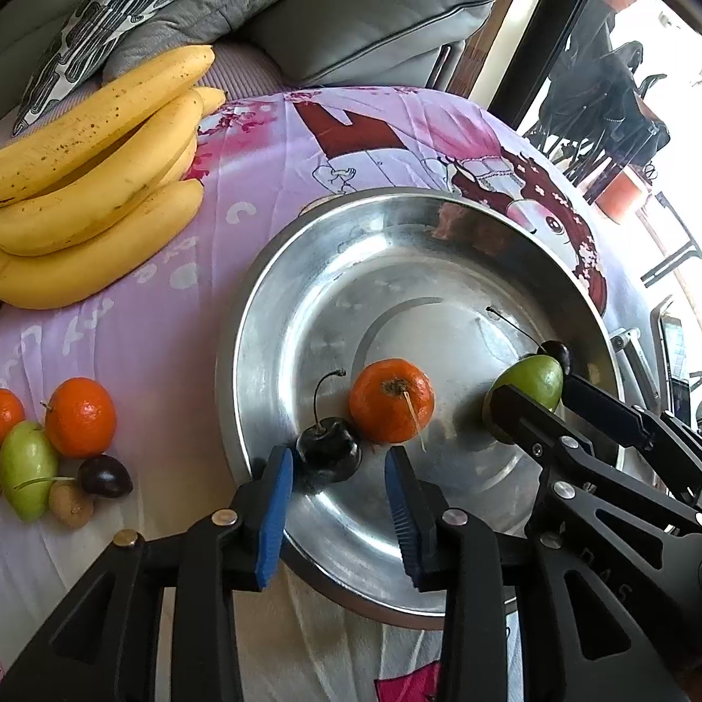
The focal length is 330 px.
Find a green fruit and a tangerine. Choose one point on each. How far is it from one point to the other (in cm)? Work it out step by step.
Green fruit: at (537, 376), depth ≈ 14.6 cm
Tangerine: at (380, 413), depth ≈ 13.7 cm
Gap in the image plane ≈ 8.4 cm
Depth gap = 14.6 - 13.7 = 0.9 cm
Distance = sqrt(gap in the image plane^2 + depth gap^2) = sqrt(8.4^2 + 0.9^2) = 8.4 cm
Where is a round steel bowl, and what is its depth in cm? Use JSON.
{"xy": [371, 276], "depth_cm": 18.8}
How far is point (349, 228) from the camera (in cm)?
17.2
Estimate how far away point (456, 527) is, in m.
0.073
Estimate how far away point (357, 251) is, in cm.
18.3
